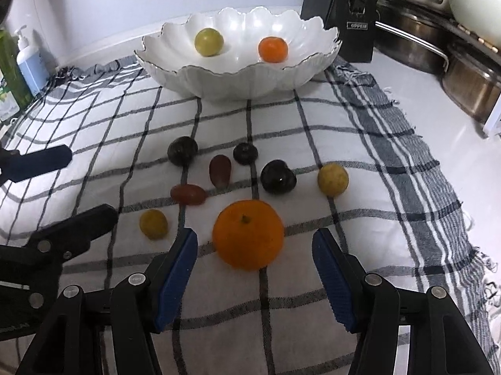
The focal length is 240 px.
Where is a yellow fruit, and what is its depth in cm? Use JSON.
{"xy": [332, 179], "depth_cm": 18.2}
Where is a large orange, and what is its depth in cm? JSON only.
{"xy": [247, 230], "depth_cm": 13.8}
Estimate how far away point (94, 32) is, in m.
0.37
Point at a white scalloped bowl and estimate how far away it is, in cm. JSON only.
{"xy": [235, 74], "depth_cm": 21.0}
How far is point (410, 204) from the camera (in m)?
0.18
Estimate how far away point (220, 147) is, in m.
0.23
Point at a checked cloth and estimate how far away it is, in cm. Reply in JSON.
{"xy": [261, 338], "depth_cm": 12.2}
